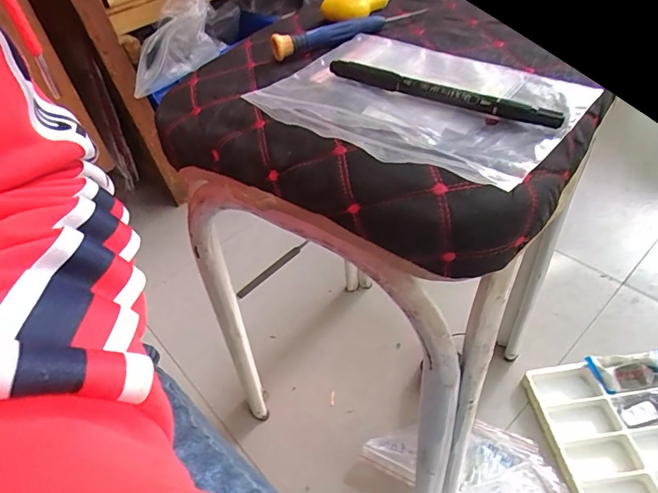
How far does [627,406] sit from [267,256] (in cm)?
63.1

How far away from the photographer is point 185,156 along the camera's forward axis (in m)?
0.301

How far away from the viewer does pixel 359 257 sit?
0.261 meters

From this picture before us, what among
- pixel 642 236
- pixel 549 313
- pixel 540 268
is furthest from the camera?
pixel 642 236

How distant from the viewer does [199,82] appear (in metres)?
0.315

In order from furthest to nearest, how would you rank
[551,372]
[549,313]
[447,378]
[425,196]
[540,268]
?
[549,313] > [551,372] > [540,268] > [447,378] > [425,196]

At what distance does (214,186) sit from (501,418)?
504 millimetres

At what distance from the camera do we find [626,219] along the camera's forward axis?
0.852 meters

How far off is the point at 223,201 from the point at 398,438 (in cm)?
42.0

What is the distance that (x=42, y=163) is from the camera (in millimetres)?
218

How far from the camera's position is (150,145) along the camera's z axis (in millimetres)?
846

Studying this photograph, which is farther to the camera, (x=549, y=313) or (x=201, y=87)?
(x=549, y=313)

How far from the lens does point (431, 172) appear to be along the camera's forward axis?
0.699 ft

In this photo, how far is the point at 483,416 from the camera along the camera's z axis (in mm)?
613

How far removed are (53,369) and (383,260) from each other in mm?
170

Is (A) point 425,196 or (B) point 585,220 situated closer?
(A) point 425,196

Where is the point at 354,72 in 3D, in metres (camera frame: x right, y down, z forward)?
(0.016, -0.107, 0.277)

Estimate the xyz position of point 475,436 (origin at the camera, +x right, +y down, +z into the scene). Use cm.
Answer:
(18.9, 24.6, 58.1)

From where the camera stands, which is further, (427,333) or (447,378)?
(447,378)

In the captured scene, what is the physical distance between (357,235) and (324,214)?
0.073ft

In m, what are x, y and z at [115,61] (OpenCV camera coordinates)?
(-0.358, -0.311, 0.758)

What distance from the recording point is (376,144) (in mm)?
236

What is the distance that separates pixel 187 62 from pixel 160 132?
0.560 m
